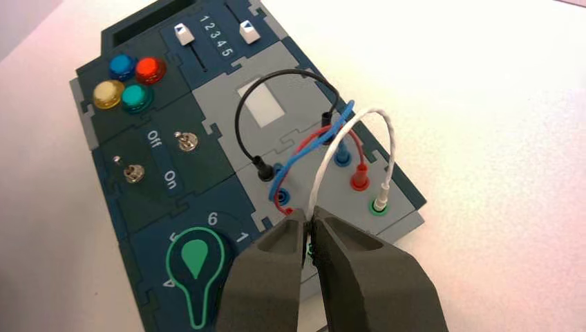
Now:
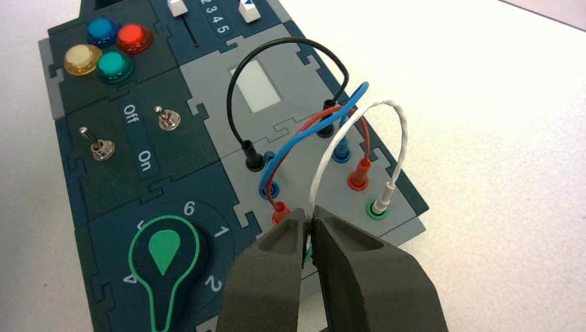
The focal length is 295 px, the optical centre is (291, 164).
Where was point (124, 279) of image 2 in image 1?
[164, 284]
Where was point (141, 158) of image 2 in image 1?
[167, 177]
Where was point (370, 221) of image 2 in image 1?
[372, 218]
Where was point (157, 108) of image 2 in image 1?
[177, 134]
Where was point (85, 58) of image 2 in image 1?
[110, 92]
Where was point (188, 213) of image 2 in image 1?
[212, 223]
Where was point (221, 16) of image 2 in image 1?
[224, 40]
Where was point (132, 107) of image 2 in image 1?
[154, 133]
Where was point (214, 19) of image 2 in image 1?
[218, 44]
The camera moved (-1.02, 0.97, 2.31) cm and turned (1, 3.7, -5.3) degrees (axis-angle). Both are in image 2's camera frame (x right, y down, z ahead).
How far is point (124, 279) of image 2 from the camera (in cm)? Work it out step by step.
In image 1: (164, 284)
Lens distortion: small
With the camera's turn undone = (164, 284) rotated by (-1, -3.7, 5.3) degrees = (128, 280)
Parallax in x = 128 - 124 = 4 px, too small to triangulate
Depth by eye ≈ 18.2 cm
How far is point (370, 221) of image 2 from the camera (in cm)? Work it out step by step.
In image 1: (372, 218)
Lens distortion: small
With the camera's turn undone = (372, 218) rotated by (-1, -3.7, 5.3) degrees = (347, 229)
Parallax in x = 347 - 370 = -23 px
Pixels from centre = 347 - 291 = 56 px
Depth = (focal length × move right - pixels from centre × move ahead) / parallax = (295 × (-1.02) - 56 × 2.31) / (-23) = (-300.9 - 129.36) / (-23) = -430.26 / (-23) = 18.7 cm
